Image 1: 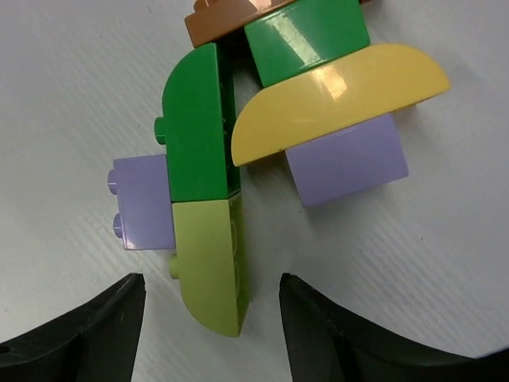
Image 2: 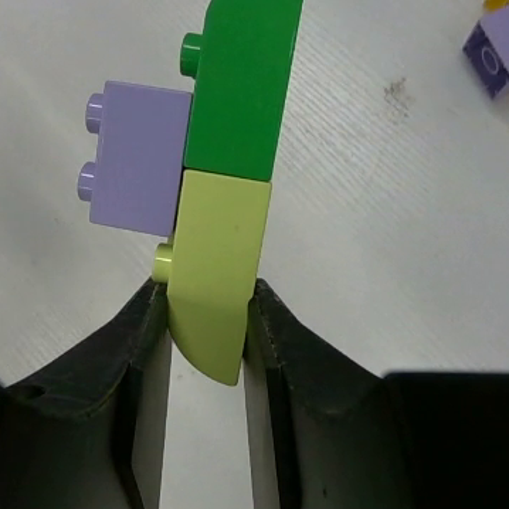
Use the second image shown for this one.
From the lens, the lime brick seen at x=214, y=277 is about 5 inches away.
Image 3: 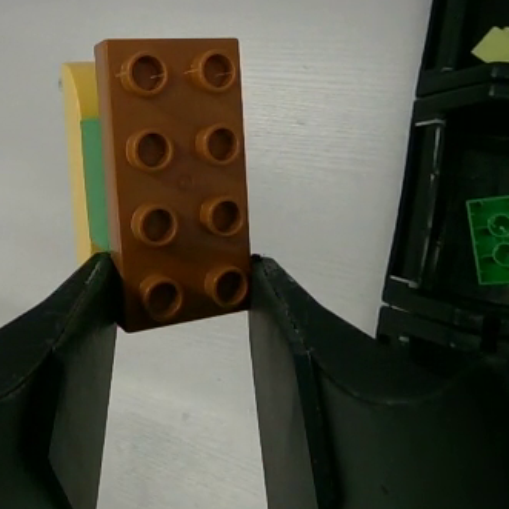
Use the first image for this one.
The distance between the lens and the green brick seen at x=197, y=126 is 5 inches.
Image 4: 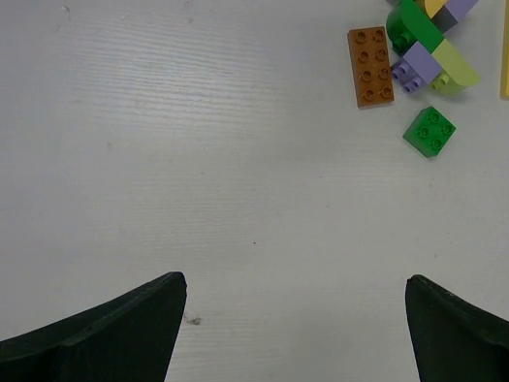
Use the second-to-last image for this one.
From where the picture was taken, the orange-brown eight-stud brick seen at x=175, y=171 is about 5 inches away.
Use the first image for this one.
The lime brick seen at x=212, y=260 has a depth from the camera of 5 inches.
